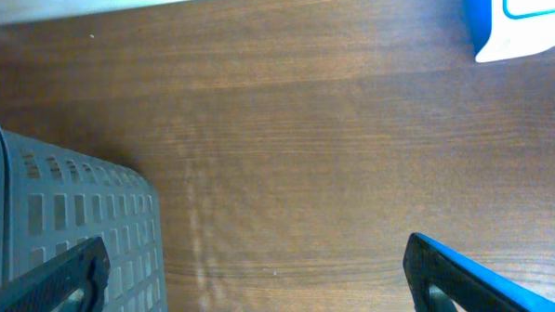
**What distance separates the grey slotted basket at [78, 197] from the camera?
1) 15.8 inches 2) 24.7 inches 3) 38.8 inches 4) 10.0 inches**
4)

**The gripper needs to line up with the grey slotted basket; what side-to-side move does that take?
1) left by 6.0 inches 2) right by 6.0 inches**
1)

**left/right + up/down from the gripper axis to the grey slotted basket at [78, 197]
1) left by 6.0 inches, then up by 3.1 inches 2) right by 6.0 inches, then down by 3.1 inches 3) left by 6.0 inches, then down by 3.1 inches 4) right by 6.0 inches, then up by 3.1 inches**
3)

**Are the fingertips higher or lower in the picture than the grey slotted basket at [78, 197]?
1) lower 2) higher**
1)

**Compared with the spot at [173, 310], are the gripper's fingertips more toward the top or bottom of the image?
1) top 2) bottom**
1)

